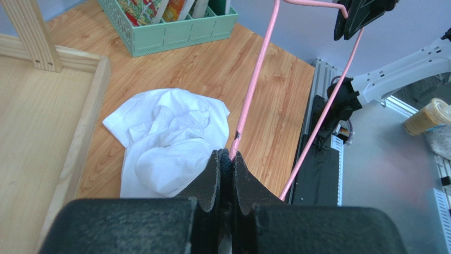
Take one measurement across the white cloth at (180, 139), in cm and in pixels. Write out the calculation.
Real span ≈ 22.6 cm
Endpoints: (125, 152), (228, 128)
Apparent span = √((228 - 125)² + (152 - 128)²) = 106 px
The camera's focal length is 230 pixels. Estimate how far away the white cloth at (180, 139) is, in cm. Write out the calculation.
Depth = focal length × real span / apparent span = 230 × 22.6 / 106 = 49.0 cm
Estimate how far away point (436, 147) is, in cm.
80.3
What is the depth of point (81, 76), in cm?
50.7
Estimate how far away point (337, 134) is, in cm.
69.3
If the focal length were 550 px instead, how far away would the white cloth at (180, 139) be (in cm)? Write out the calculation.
Depth = focal length × real span / apparent span = 550 × 22.6 / 106 = 117.3 cm
